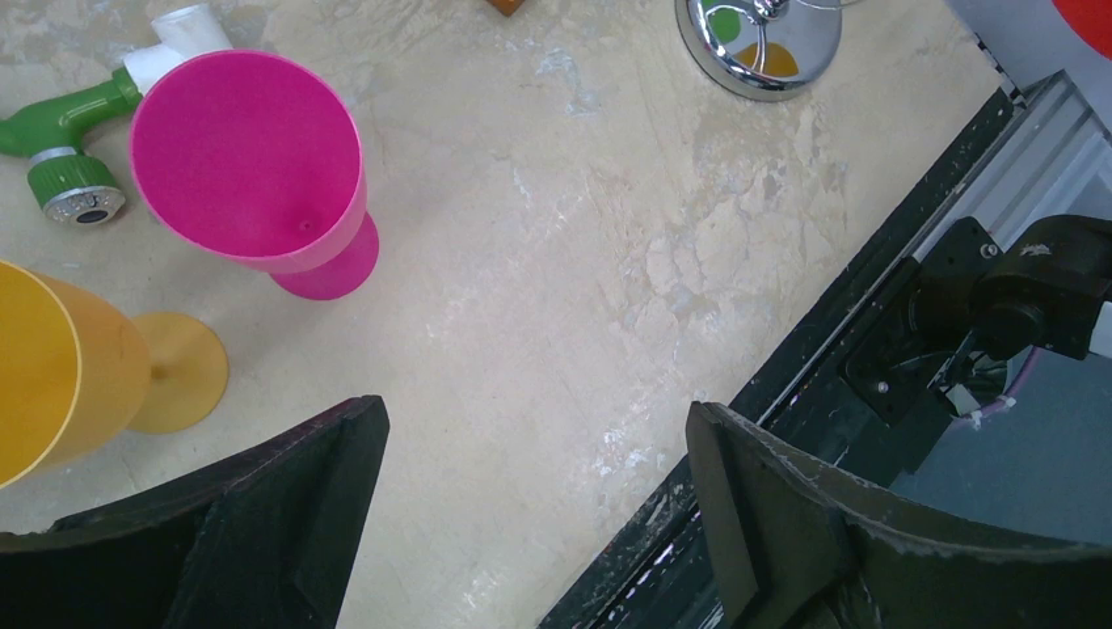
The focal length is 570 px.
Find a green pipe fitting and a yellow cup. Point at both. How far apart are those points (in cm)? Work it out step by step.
Green pipe fitting: at (75, 186), depth ≈ 31.1 cm
Yellow cup: at (105, 372), depth ≈ 21.3 cm
Offset across the image ≈ 13.6 cm
Depth offset = 31.1 − 21.3 = 9.8 cm
Distance = √(offset across the image² + depth offset²) = √(13.6² + 9.8²) = 16.8 cm
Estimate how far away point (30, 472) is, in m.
0.193
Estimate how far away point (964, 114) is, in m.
0.525
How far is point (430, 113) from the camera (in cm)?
40.2
